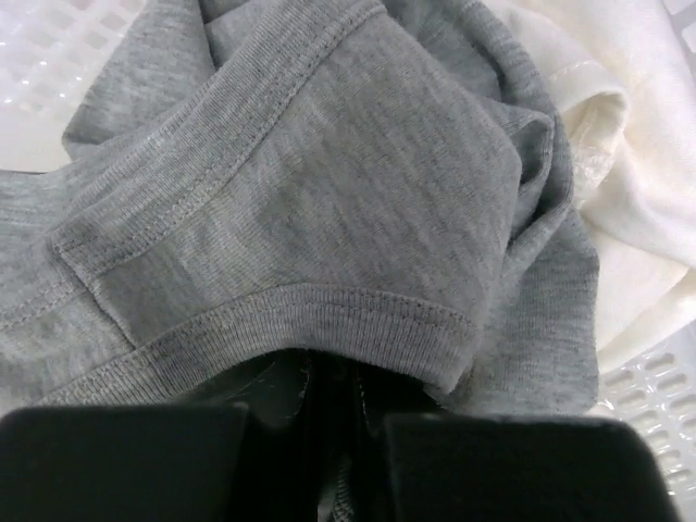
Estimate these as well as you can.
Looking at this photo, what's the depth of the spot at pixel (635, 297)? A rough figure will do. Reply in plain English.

In this image, the depth of the spot at pixel (635, 297) is roughly 0.14 meters.

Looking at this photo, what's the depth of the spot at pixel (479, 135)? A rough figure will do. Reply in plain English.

In this image, the depth of the spot at pixel (479, 135) is roughly 0.10 meters.

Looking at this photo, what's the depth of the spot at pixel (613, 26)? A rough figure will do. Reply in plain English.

In this image, the depth of the spot at pixel (613, 26) is roughly 0.13 meters.

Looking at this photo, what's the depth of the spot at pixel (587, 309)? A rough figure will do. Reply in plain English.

In this image, the depth of the spot at pixel (587, 309) is roughly 0.13 meters.

